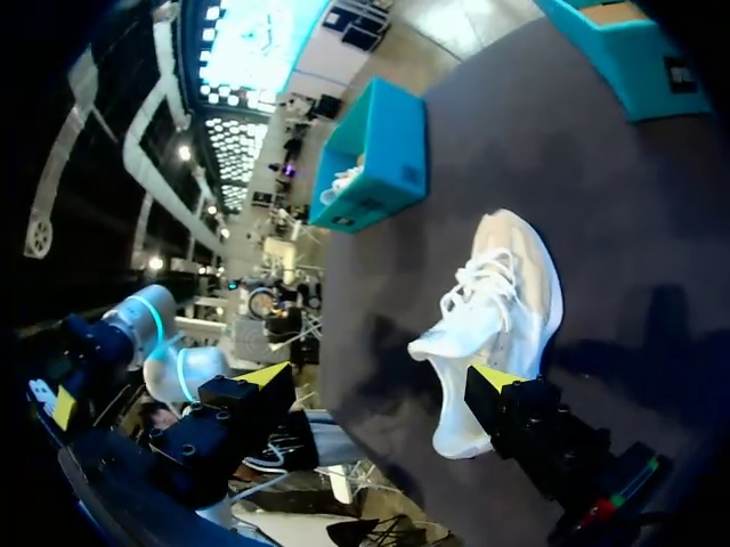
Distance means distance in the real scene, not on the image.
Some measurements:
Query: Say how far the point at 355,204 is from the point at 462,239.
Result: about 0.264 m
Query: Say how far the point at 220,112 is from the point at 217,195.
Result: about 2.499 m
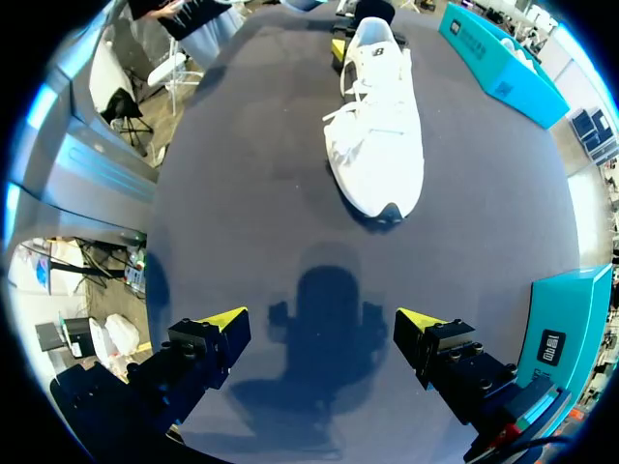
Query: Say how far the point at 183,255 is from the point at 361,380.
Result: about 0.284 m
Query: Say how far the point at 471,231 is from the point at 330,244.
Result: about 0.191 m
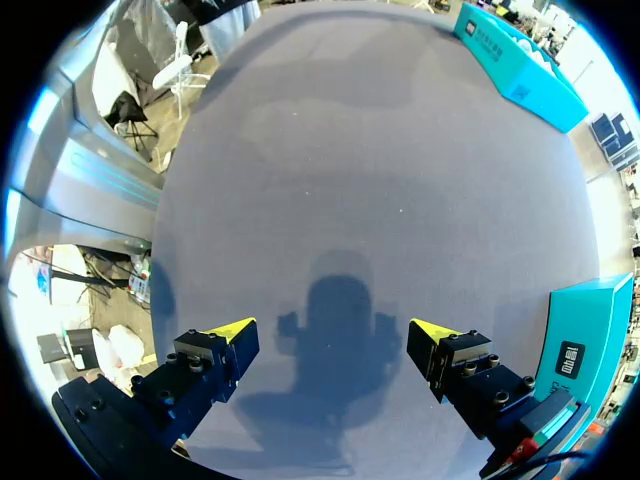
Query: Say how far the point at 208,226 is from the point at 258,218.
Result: about 0.074 m
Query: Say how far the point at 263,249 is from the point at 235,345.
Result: about 0.165 m
